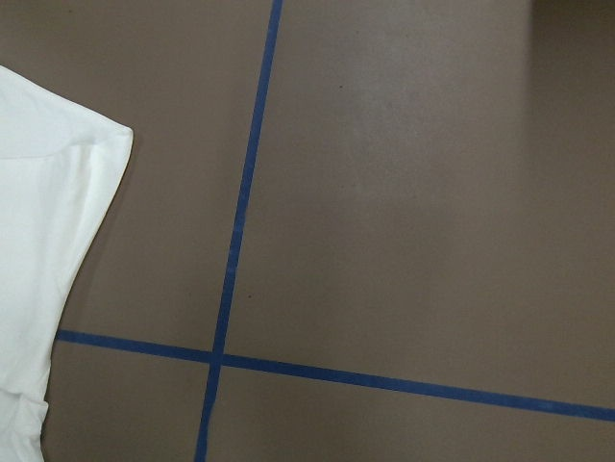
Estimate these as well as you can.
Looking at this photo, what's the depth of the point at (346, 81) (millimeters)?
In camera coordinates, the point at (346, 81) has a depth of 427 millimeters.

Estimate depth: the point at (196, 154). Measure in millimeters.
Seen from the camera, the point at (196, 154) lies at a depth of 425 millimeters.

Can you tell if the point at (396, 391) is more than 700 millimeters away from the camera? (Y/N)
N

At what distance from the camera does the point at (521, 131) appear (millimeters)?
The depth of the point at (521, 131) is 406 millimeters.

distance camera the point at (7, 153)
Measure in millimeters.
The camera sees the point at (7, 153) at a depth of 438 millimeters.

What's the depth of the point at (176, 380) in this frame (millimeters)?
The point at (176, 380) sits 389 millimeters from the camera.

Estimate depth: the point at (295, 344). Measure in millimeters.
The image puts the point at (295, 344) at a depth of 388 millimeters.

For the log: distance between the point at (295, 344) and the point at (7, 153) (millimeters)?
Between the point at (295, 344) and the point at (7, 153), the distance is 339 millimeters.

